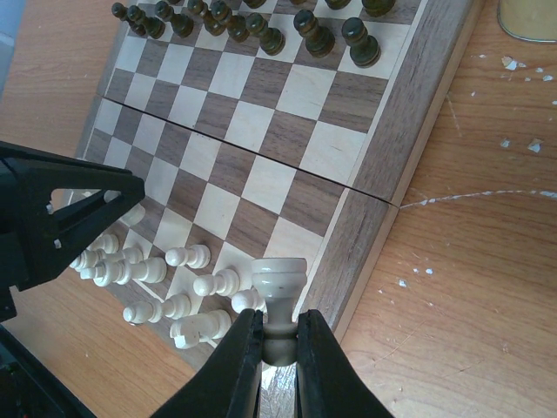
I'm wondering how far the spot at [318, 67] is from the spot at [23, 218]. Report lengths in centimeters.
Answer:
17 centimeters
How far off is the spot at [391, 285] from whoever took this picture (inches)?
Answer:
7 inches
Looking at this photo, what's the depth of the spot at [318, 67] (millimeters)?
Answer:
197 millimeters
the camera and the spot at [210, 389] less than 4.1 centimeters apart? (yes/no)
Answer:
no
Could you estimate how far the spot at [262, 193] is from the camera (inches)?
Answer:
8 inches
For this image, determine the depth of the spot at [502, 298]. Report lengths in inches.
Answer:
6 inches
